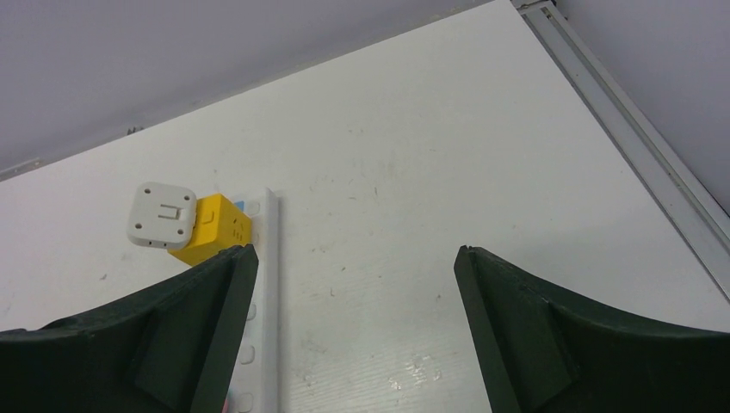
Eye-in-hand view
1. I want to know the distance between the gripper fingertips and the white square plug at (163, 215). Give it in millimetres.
278 millimetres.
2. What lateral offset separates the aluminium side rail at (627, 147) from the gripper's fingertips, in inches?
11.4 inches to the right.
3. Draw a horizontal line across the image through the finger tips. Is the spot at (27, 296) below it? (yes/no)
Yes.
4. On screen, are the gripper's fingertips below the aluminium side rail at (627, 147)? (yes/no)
Yes.
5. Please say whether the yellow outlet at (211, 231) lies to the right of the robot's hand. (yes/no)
No.
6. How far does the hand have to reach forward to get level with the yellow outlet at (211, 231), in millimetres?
135 millimetres.
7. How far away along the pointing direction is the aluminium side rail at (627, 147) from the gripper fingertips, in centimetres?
22.0 centimetres.
